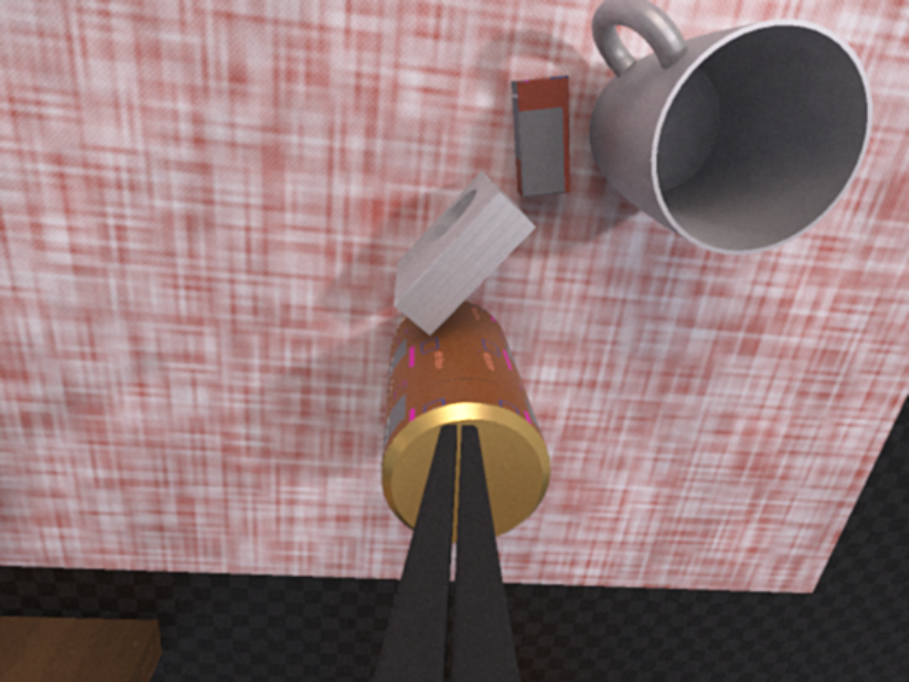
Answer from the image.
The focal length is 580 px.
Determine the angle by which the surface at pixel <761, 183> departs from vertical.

3°.

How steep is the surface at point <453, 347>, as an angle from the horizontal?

90°.

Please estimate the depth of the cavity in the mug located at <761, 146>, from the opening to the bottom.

3.6 inches.

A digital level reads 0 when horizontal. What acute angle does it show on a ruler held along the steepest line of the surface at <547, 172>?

0°.

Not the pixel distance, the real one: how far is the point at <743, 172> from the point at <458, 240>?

5.4 inches.

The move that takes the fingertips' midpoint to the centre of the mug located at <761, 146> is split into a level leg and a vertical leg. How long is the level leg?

4.9 inches.

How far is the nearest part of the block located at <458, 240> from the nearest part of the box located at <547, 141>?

0.2 inches.

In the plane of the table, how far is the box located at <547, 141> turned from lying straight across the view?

84°.

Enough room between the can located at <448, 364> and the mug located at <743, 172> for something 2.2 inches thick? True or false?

True.

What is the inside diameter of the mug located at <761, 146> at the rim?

2.9 inches.

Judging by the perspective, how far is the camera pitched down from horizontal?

66°.

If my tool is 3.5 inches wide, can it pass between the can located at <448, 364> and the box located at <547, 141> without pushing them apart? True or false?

False.

